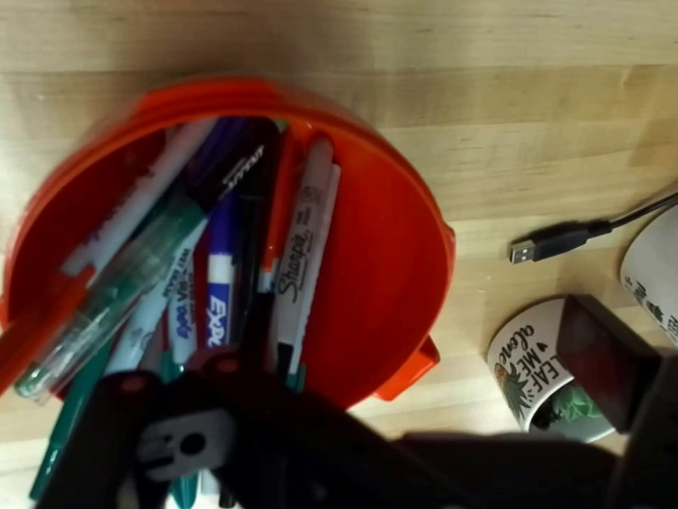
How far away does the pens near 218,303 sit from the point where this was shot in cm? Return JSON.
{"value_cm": 19.8}
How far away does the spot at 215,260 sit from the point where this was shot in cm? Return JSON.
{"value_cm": 19.8}
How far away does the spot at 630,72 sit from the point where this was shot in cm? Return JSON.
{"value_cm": 23.8}
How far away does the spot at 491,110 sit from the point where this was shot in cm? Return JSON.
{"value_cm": 23.3}
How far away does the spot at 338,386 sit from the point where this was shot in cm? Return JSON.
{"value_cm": 21.4}
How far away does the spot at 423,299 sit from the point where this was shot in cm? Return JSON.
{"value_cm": 19.6}
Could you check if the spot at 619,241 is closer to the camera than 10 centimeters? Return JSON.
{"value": false}
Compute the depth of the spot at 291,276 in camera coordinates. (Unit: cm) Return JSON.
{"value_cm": 20.3}
